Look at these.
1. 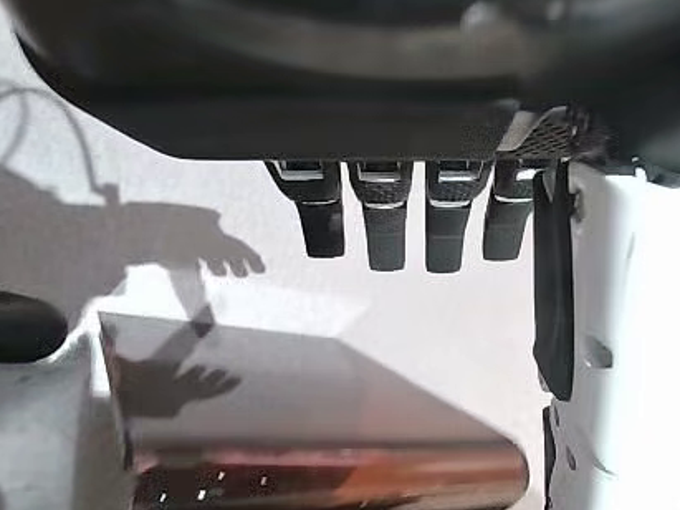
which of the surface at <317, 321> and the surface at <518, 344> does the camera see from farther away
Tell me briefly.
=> The surface at <518, 344> is the more distant one.
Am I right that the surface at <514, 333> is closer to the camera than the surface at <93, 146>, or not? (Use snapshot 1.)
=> no
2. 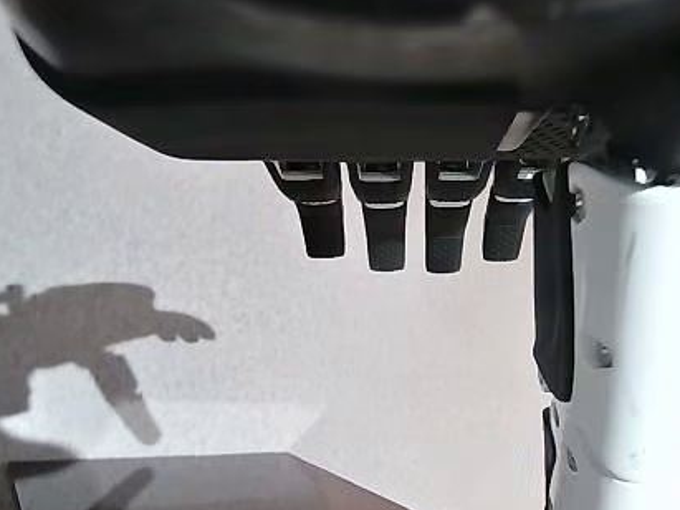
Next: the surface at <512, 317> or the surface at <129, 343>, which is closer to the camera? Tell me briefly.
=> The closer one is the surface at <129, 343>.
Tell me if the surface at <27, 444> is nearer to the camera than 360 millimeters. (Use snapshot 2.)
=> no
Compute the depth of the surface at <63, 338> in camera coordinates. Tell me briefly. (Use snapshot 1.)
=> Close to 574 millimeters.
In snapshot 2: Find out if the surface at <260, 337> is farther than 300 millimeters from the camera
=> yes
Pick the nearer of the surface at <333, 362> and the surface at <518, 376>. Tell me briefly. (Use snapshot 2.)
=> Going with the surface at <333, 362>.
